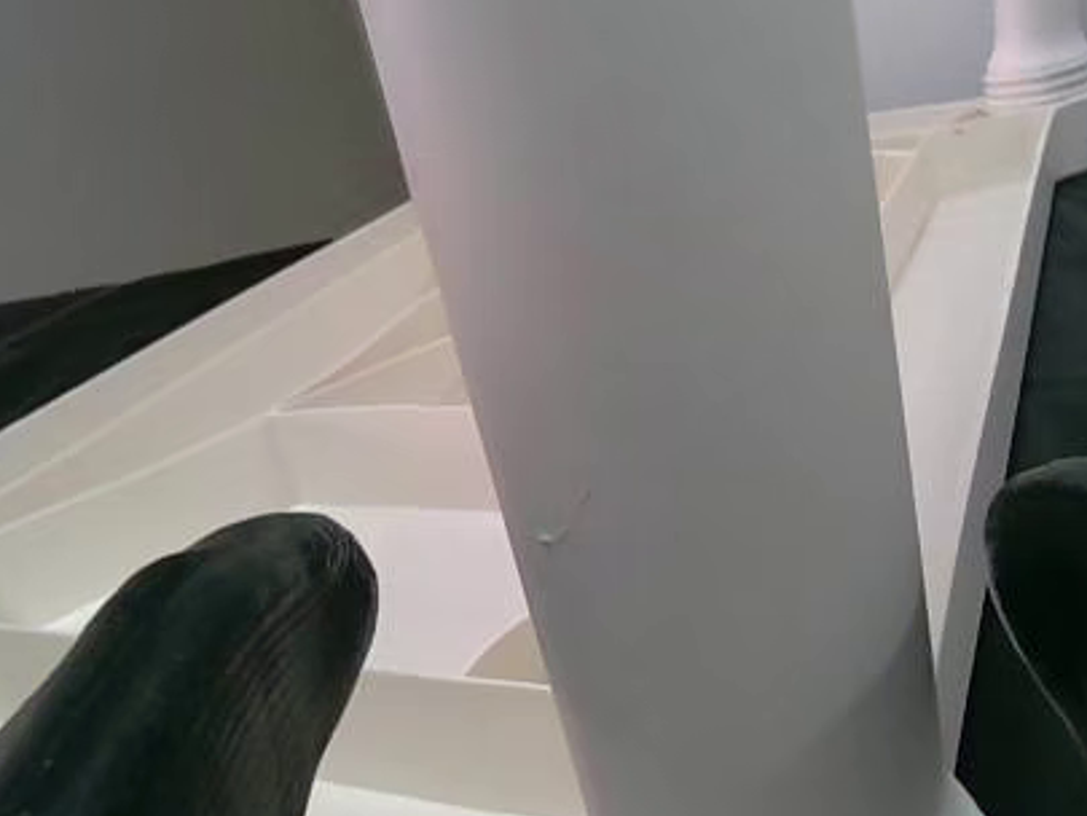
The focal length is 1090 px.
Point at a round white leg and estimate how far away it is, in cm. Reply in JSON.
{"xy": [648, 350], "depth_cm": 7.7}
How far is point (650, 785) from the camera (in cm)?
9.1
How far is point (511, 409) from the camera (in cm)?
8.5
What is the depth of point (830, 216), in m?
0.080
